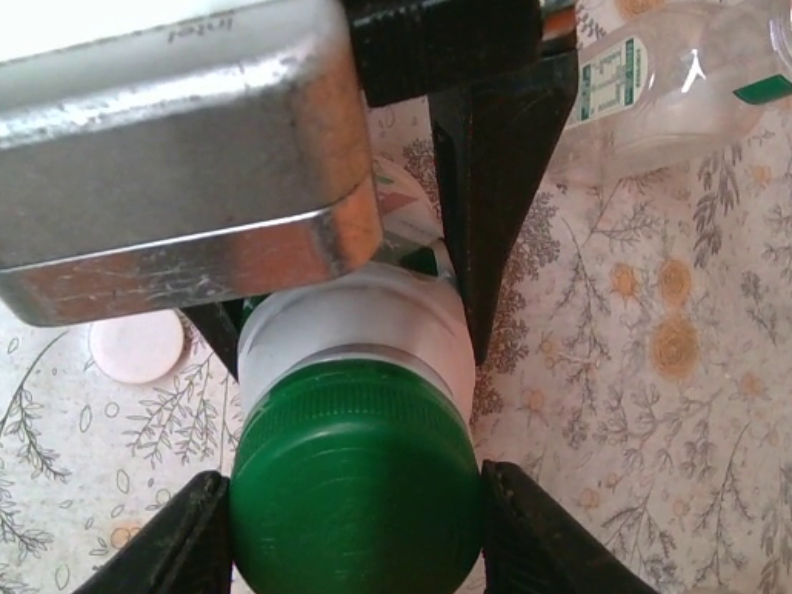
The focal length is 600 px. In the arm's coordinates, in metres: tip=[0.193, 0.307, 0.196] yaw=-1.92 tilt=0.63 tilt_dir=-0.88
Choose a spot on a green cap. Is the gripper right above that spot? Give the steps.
Green cap: pixel (357, 490)
Going straight down, the gripper lands at: (353, 495)
Gap right in the picture ≈ -0.004 m
Gap up in the picture ≈ 0.004 m
Picture right, in the arm's axes = (cos(yaw), sin(yaw)) = (cos(-1.92), sin(-1.92)) = (-0.342, -0.940)
Picture up, in the arm's axes = (-sin(yaw), cos(yaw)) = (0.940, -0.342)
Move = gap right × picture right + gap up × picture up = -0.004 × (-0.342, -0.940) + 0.004 × (0.940, -0.342) = (0.005, 0.002) m
New position = tip + move = (0.193, 0.307) + (0.005, 0.002) = (0.198, 0.309) m
Distance to move = √(0.005² + 0.002²) = 0.005 m
Lined up (within 0.02 m)? 0.005 < 0.02, so yes
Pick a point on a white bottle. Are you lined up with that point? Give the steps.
White bottle: pixel (678, 85)
Going straight down, the gripper lands at: (353, 495)
Gap right in the picture ≈ 0.173 m
Gap up in the picture ≈ 0.124 m
Picture right, in the arm's axes = (cos(yaw), sin(yaw)) = (cos(-1.92), sin(-1.92)) = (-0.342, -0.940)
Picture up, in the arm's axes = (-sin(yaw), cos(yaw)) = (0.940, -0.342)
Move = gap right × picture right + gap up × picture up = 0.173 × (-0.342, -0.940) + 0.124 × (0.940, -0.342) = (0.057, -0.205) m
New position = tip + move = (0.193, 0.307) + (0.057, -0.205) = (0.250, 0.102) m
Distance to move = √(0.057² + (-0.205)²) = 0.213 m
Lined up (within 0.02 m)? 0.213 ≥ 0.02, so no
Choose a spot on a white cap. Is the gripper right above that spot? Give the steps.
White cap: pixel (134, 350)
Going straight down, the gripper lands at: (353, 495)
Gap right in the picture ≈ -0.032 m
Gap up in the picture ≈ 0.020 m
Picture right, in the arm's axes = (cos(yaw), sin(yaw)) = (cos(-1.92), sin(-1.92)) = (-0.342, -0.940)
Picture up, in the arm's axes = (-sin(yaw), cos(yaw)) = (0.940, -0.342)
Move = gap right × picture right + gap up × picture up = -0.032 × (-0.342, -0.940) + 0.020 × (0.940, -0.342) = (0.030, 0.023) m
New position = tip + move = (0.193, 0.307) + (0.030, 0.023) = (0.223, 0.330) m
Distance to move = √(0.030² + 0.023²) = 0.038 m
Lined up (within 0.02 m)? 0.038 ≥ 0.02, so no
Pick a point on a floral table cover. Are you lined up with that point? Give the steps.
Floral table cover: pixel (657, 374)
Going straight down, the gripper lands at: (353, 495)
Gap right in the picture ≈ 0.265 m
Gap up in the picture ≈ -0.002 m
Picture right, in the arm's axes = (cos(yaw), sin(yaw)) = (cos(-1.92), sin(-1.92)) = (-0.342, -0.940)
Picture up, in the arm's axes = (-sin(yaw), cos(yaw)) = (0.940, -0.342)
Move = gap right × picture right + gap up × picture up = 0.265 × (-0.342, -0.940) + (-0.002) × (0.940, -0.342) = (-0.093, -0.248) m
New position = tip + move = (0.193, 0.307) + (-0.093, -0.248) = (0.100, 0.059) m
Distance to move = √((-0.093)² + (-0.248)²) = 0.265 m
Lined up (within 0.02 m)? 0.265 ≥ 0.02, so no
